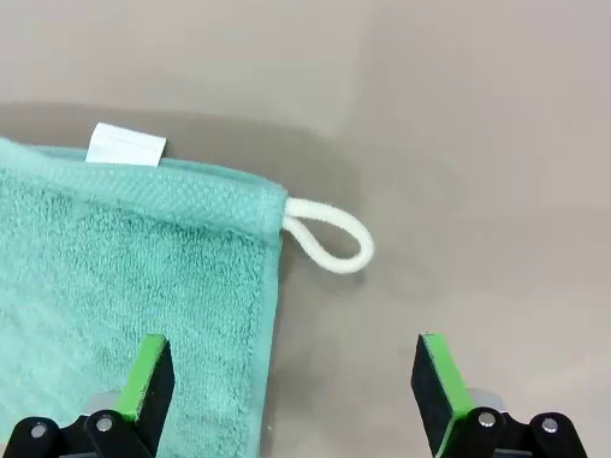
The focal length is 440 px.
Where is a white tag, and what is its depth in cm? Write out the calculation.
Position in the image: (126, 144)
Endpoints: (122, 163), (130, 130)
Span in the image = sqrt((130 - 122)^2 + (163 - 130)^2) = 34 px
True span: about 1.3 cm
Depth = focal length * true span / span in the image = 440 * 1.3 / 34 = 16.8 cm
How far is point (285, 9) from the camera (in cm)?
15.0
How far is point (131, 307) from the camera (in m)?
0.179
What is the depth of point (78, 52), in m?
0.155
